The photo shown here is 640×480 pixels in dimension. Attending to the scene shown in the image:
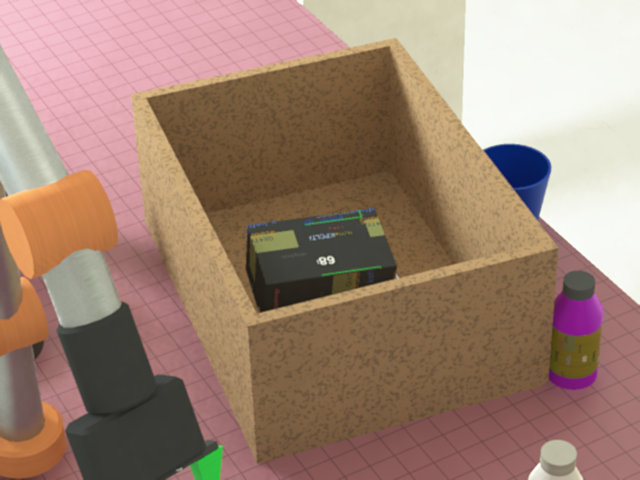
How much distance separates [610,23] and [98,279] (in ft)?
8.783

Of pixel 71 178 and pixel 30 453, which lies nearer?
pixel 71 178

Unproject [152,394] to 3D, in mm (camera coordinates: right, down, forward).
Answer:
(-121, 112, 1231)

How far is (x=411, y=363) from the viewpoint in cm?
158.5

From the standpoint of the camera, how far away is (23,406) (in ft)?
5.087

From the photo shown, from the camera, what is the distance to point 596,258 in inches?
120.53

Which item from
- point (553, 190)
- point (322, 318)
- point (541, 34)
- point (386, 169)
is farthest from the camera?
point (541, 34)

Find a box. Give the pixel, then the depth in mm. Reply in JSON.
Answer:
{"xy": [316, 257], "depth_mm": 1613}

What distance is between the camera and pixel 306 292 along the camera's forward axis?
160.7 cm

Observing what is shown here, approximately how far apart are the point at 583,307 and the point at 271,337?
1.017ft

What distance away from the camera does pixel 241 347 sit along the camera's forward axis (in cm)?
153.6

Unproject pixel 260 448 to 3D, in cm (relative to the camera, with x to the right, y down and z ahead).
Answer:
(-5.5, 19.4, 158.2)

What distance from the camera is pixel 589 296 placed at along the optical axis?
5.265 ft

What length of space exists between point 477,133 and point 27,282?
197.7 centimetres

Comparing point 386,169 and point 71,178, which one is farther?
point 386,169

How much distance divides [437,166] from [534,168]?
120 millimetres

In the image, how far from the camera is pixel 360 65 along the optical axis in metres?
1.852

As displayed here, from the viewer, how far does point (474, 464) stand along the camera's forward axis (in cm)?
158.5
